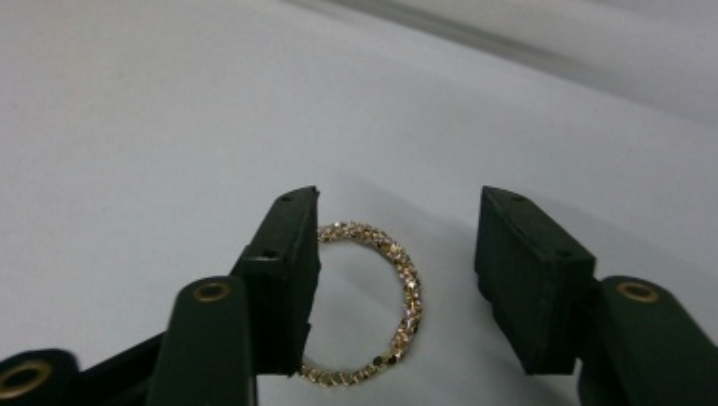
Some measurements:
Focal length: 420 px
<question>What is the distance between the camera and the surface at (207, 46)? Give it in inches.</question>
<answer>approx. 6.6 inches</answer>
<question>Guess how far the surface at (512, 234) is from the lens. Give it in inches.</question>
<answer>approx. 3.1 inches</answer>
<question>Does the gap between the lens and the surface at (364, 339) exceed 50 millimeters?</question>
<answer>yes</answer>
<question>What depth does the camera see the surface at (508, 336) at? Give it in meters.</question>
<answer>approx. 0.084 meters</answer>
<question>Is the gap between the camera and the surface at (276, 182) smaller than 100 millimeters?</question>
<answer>no</answer>
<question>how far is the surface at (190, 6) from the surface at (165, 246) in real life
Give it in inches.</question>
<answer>approx. 4.4 inches</answer>
